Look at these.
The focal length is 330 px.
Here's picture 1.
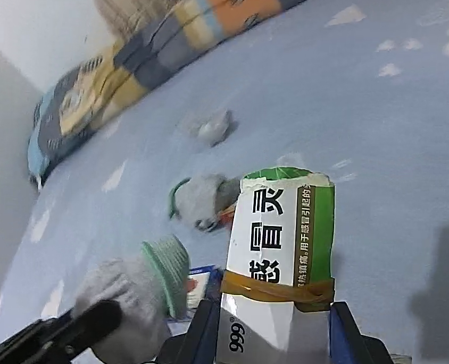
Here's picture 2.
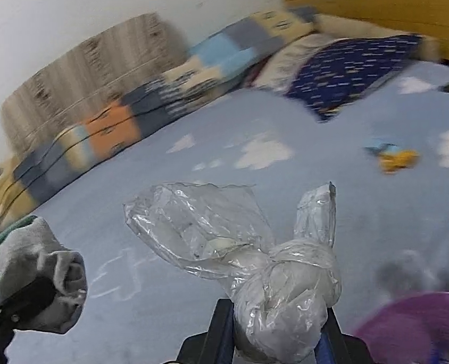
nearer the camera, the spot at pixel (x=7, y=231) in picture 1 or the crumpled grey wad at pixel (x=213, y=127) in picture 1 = The crumpled grey wad at pixel (x=213, y=127) in picture 1
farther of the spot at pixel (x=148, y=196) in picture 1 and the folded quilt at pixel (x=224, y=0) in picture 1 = The folded quilt at pixel (x=224, y=0) in picture 1
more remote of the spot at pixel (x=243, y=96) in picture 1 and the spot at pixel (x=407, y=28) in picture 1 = The spot at pixel (x=243, y=96) in picture 1
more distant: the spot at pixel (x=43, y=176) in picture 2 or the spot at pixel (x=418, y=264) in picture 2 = The spot at pixel (x=43, y=176) in picture 2
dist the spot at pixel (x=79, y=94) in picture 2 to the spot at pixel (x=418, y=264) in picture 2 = 50.5 in
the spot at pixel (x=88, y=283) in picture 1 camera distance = 7.1 in
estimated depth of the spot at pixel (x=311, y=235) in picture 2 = 5.3 in
